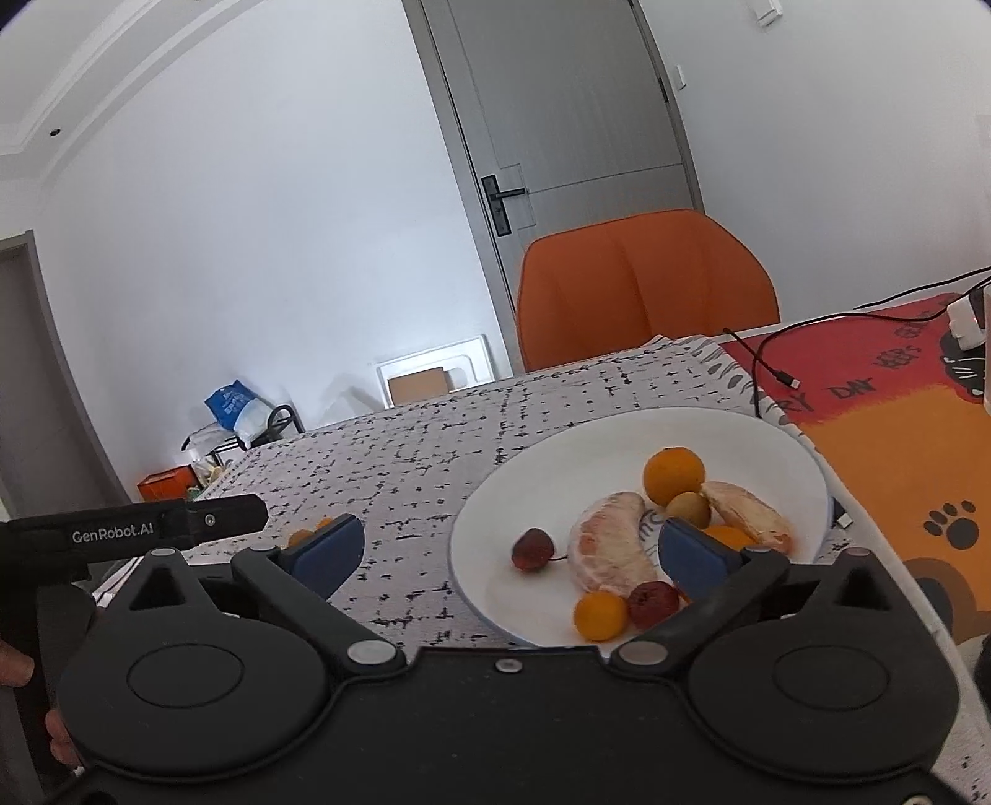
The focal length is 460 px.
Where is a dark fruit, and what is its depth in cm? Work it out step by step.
Pixel: (534, 548)
Edges: (519, 538), (546, 564)
Size in pixels = sqrt((546 - 519)**2 + (564 - 538)**2) = 37 px
Real size ~ 2.1 cm
Distance = focal length * real size / size in pixels = 460 * 2.1 / 37 = 26.1 cm
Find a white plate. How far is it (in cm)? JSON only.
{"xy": [558, 476], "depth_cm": 30.7}
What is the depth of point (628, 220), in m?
0.811
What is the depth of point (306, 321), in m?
1.802
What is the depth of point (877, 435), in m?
0.266
